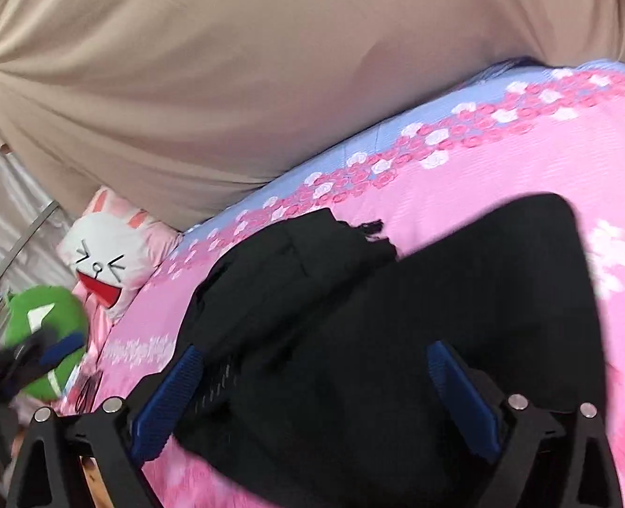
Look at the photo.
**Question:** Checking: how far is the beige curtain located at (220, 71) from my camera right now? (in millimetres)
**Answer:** 396 mm

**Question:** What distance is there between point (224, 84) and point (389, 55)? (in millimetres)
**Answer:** 279 mm

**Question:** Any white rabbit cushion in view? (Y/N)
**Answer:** Y

